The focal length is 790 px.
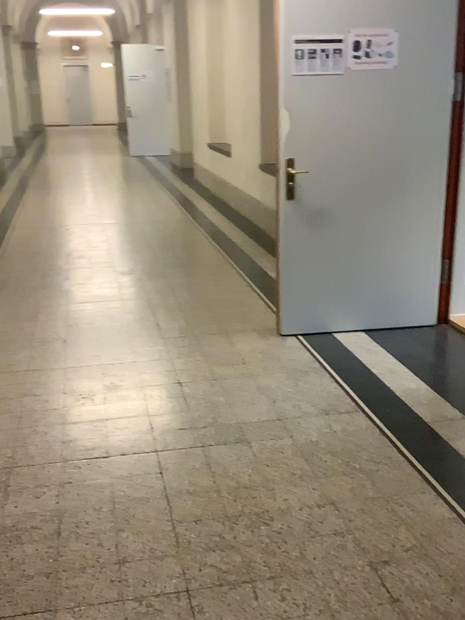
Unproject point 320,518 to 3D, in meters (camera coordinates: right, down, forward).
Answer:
(0.32, 0.75, 2.80)

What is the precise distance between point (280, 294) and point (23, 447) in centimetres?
196

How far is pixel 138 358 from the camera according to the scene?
14.8 ft

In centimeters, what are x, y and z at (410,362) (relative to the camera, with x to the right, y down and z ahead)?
(99, 29, 437)

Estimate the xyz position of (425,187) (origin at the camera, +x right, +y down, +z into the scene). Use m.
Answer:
(1.16, -0.73, 4.75)

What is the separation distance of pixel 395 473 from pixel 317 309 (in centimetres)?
188

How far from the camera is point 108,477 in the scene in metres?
3.14

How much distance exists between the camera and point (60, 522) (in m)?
2.81

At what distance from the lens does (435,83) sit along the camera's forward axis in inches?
181

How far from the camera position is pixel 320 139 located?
459 centimetres

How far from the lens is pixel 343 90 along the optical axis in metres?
4.53

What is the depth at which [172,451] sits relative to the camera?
3364 mm

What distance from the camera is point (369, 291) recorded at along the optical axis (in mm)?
4881

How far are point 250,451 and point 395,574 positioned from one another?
3.36 ft

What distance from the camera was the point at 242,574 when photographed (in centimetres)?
248
